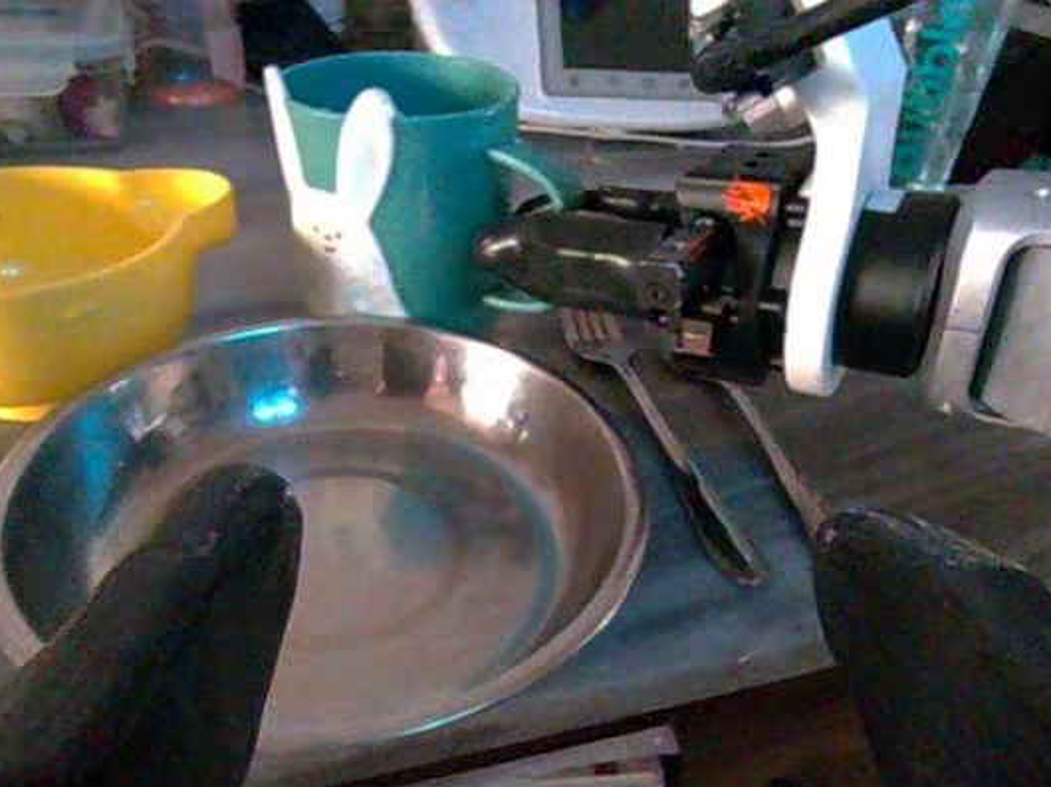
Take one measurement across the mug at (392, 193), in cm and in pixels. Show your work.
Real span ≈ 8.7 cm
Endpoints: (292, 212), (557, 164)
Span in the image = sqrt((557 - 292)^2 + (212 - 164)^2) = 269 px
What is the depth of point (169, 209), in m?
0.29
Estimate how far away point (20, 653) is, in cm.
15.6
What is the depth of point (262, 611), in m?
0.09
